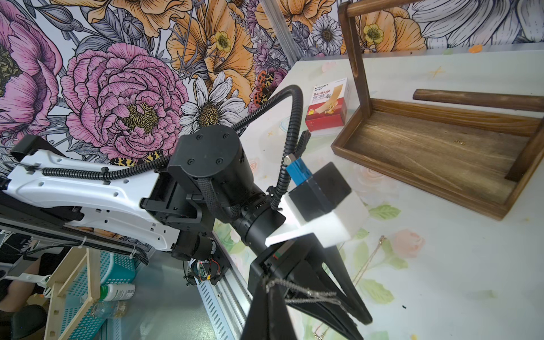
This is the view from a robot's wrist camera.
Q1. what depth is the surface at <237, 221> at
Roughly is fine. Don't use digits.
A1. nine inches

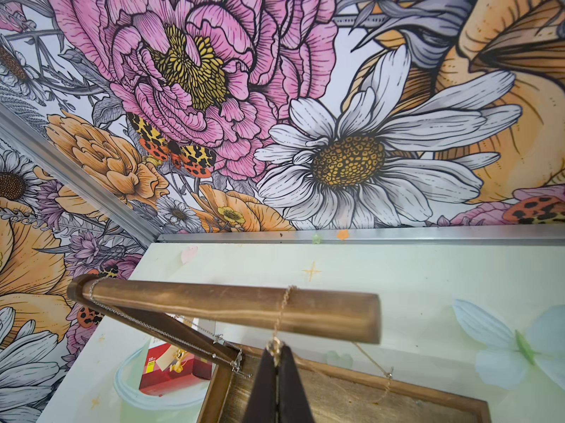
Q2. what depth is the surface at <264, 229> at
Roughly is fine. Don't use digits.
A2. twenty-one inches

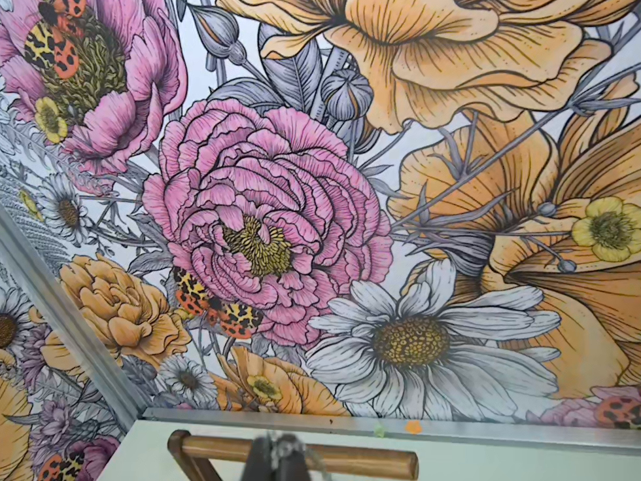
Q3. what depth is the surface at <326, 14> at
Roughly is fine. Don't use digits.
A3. sixteen inches

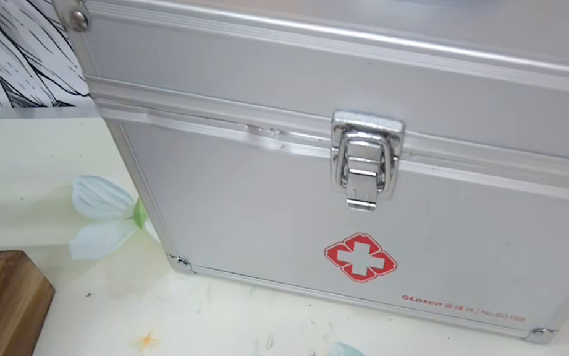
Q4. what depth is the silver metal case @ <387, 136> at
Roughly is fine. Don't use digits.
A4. seven inches

